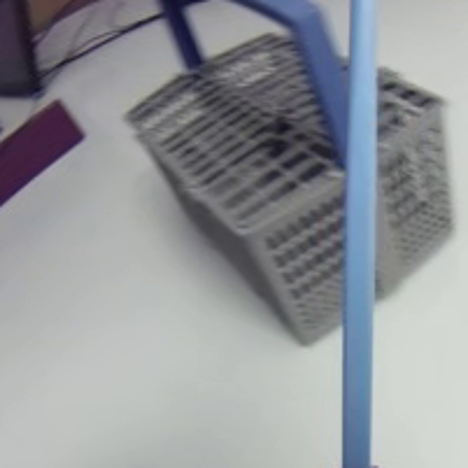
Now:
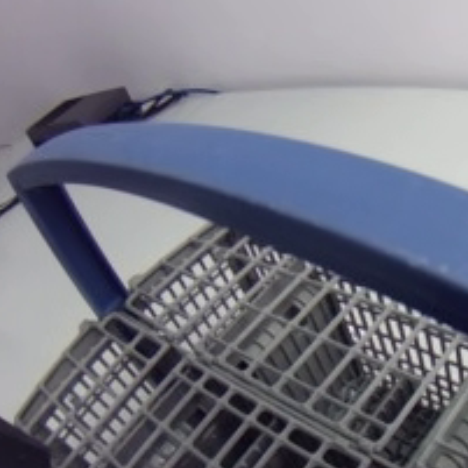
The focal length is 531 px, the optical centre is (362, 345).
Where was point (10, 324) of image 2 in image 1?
[118, 106]
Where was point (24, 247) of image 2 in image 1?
[139, 58]
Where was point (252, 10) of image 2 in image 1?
out of view
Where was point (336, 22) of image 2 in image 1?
out of view
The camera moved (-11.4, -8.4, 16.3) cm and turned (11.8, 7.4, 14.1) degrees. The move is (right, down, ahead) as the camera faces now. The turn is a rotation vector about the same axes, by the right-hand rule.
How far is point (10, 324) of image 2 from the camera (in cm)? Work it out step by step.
Same point in image 1: (118, 106)
Lens distortion: too large to triangulate
Depth by eye ≈ 47.7 cm
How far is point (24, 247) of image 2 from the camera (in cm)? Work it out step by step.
Same point in image 1: (139, 58)
Lens distortion: too large to triangulate
Depth by eye ≈ 59.0 cm
